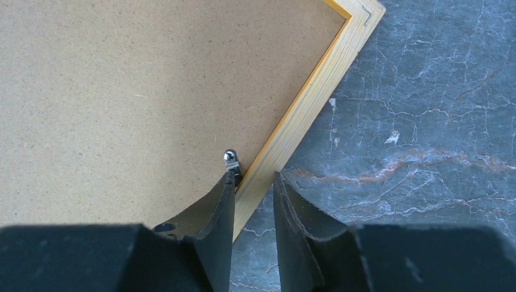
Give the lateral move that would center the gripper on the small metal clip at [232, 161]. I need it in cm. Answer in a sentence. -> The lateral offset of the small metal clip at [232, 161] from the gripper fingertips is 1.4 cm left.
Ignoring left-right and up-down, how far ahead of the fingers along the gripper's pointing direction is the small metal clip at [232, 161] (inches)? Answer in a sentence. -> Depth-wise, along the approach, the small metal clip at [232, 161] lies in front of the fingers by 0.5 in.
